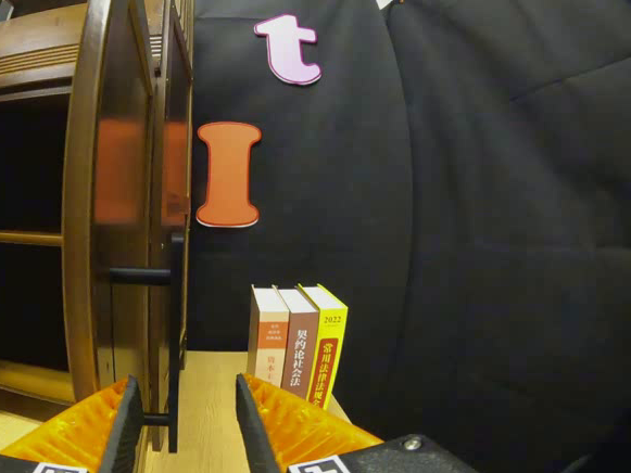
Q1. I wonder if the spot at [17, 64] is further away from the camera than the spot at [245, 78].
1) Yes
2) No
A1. 2

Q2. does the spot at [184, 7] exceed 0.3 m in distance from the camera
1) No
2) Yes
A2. 2

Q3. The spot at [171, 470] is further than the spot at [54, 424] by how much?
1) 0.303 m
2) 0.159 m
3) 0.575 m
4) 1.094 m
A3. 1

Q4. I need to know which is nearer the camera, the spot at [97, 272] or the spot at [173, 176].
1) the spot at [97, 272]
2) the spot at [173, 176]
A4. 1

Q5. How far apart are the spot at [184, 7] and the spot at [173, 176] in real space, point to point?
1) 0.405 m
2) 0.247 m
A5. 1

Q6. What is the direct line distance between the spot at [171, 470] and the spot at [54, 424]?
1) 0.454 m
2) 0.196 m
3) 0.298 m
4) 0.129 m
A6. 1

